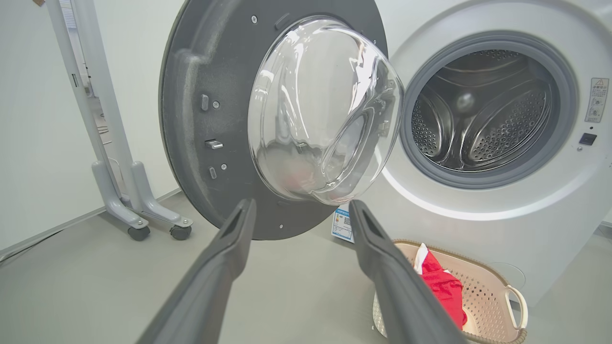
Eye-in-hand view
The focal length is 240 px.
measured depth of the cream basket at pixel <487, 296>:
20.5 inches
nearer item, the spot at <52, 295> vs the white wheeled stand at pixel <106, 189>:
The spot at <52, 295>
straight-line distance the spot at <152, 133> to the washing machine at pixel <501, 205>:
38.6 inches
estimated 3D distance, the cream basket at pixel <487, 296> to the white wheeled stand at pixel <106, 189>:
42.6 inches
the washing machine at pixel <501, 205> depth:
20.4 inches
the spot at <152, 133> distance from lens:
29.1 inches
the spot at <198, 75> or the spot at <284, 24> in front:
The spot at <198, 75>
